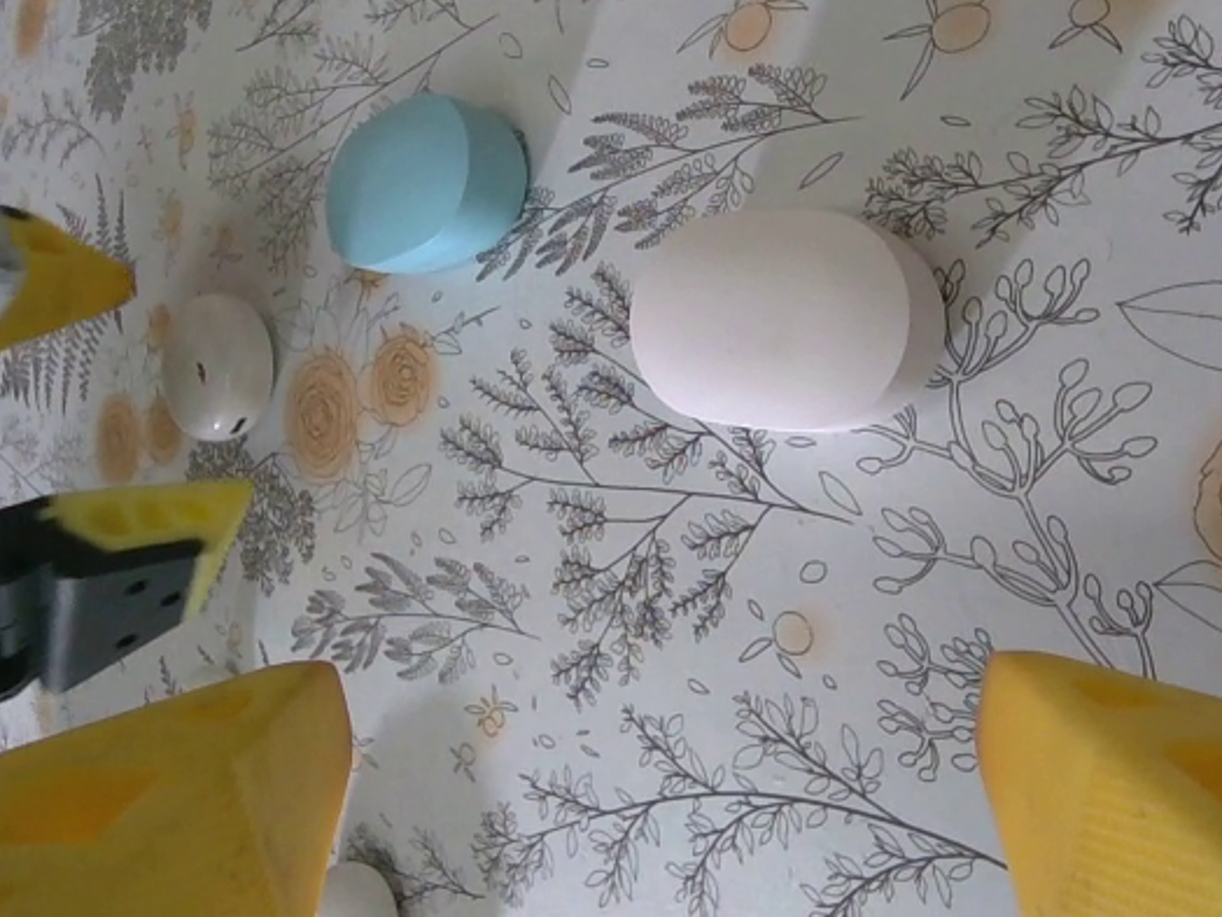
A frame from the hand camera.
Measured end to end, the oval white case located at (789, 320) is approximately 2.4 inches.
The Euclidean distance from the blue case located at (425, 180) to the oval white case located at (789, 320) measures 4.3 inches.
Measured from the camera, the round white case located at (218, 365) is 11.5 inches away.
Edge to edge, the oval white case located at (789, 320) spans 1.6 inches.
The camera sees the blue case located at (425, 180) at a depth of 8.8 inches.
